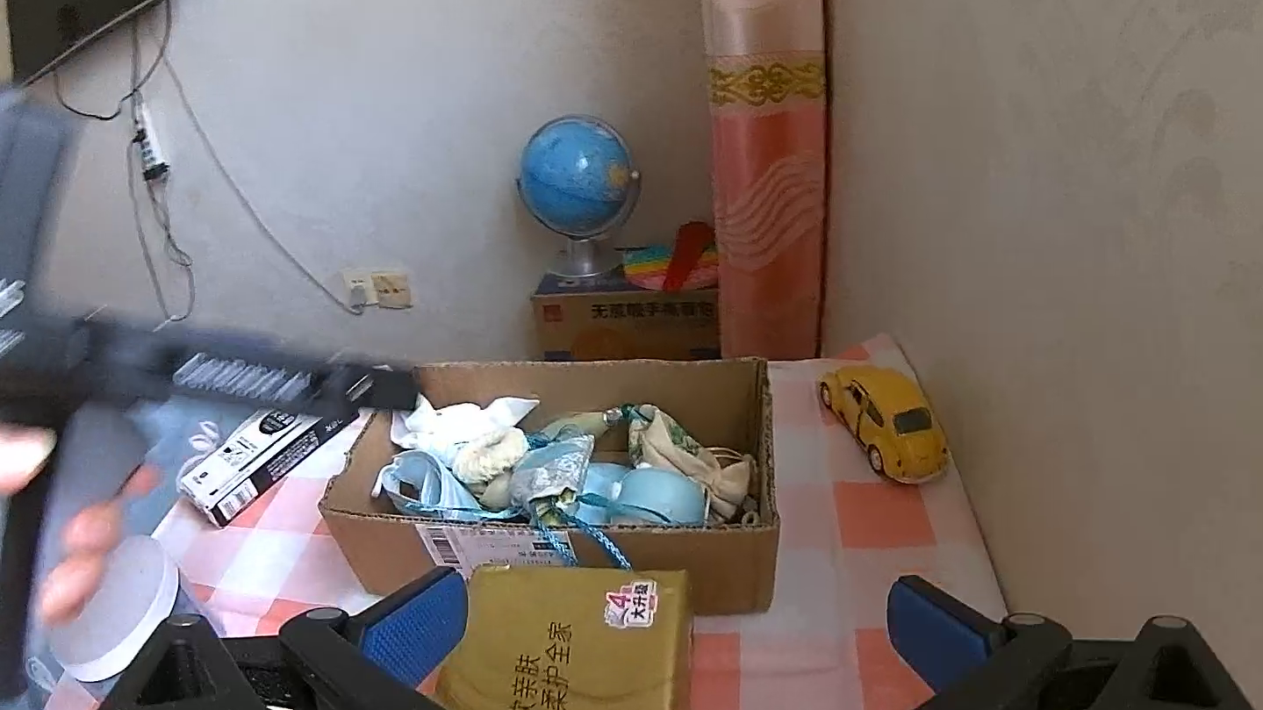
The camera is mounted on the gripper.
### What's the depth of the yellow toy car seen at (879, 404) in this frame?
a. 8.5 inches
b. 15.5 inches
b

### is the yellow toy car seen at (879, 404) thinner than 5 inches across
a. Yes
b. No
a

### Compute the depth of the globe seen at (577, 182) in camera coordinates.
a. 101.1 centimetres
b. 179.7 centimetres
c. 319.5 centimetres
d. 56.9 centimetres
a

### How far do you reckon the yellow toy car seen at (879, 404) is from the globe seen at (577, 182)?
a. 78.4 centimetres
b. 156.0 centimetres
a

